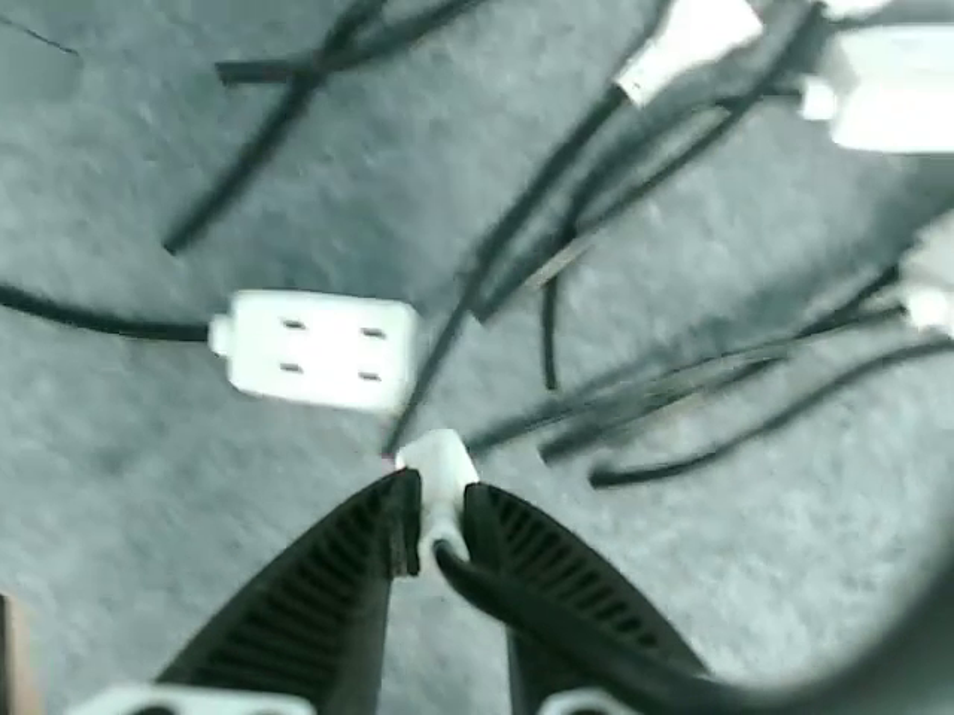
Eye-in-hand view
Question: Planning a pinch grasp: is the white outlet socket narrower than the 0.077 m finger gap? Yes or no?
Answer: yes

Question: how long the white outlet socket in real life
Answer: close to 0.062 m

